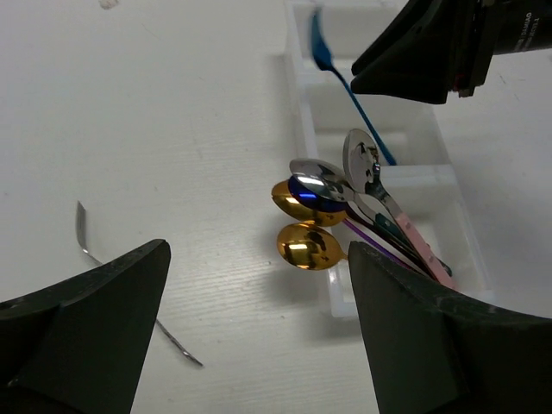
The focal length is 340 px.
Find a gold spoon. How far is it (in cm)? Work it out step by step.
Pixel: (307, 246)
Endpoints: (278, 246), (340, 246)
Size in pixels = 340 - 278 = 62 px
Real size ≈ 5.2 cm
Distance = focal length × real size / size in pixels = 340 × 5.2 / 62 = 28.5 cm
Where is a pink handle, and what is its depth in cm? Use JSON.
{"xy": [412, 235], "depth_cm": 31.7}
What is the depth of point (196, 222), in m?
0.362
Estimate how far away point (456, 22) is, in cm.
22.1
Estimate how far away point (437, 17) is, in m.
0.224
